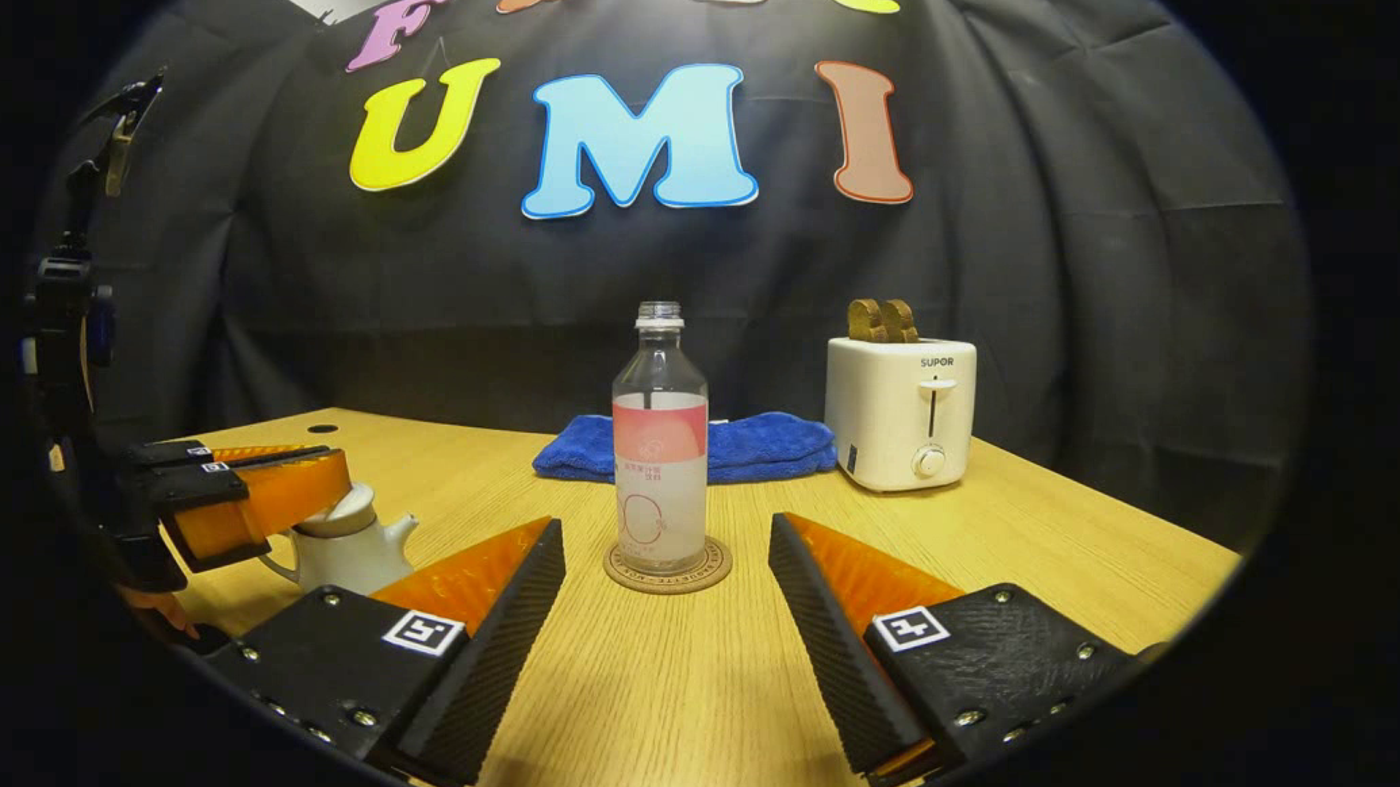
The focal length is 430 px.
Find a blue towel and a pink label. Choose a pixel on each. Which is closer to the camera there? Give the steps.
Blue towel: at (773, 445), depth: about 39.3 cm
Pink label: at (658, 434), depth: about 20.6 cm
Compare the depths: 20.6 < 39.3
Closer to the camera: pink label
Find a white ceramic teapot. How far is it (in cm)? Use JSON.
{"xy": [345, 546], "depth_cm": 13.5}
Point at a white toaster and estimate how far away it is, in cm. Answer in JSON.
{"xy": [898, 384], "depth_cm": 30.1}
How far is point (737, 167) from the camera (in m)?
0.518
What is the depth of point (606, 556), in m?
0.241
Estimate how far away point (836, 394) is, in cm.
42.2
